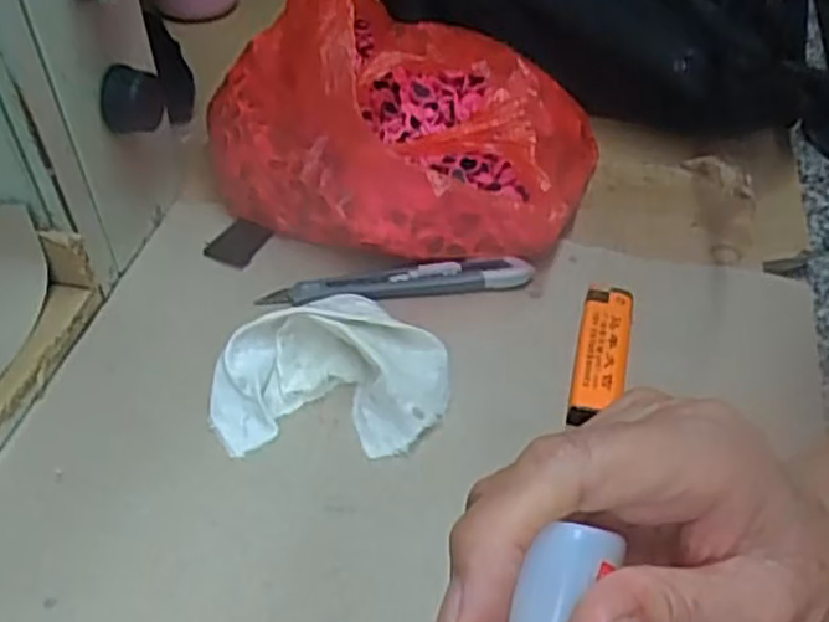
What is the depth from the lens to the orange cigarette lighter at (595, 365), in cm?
39.8
